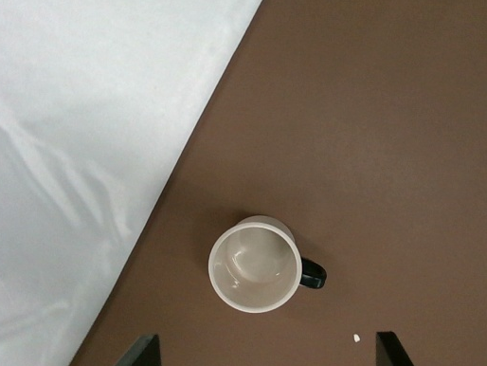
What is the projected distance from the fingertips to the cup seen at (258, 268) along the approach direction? 285 mm
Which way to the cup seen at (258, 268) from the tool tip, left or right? left
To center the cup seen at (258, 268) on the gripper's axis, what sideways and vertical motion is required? left: 30 mm / down: 53 mm
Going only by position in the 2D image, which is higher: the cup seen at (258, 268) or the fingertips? the cup seen at (258, 268)
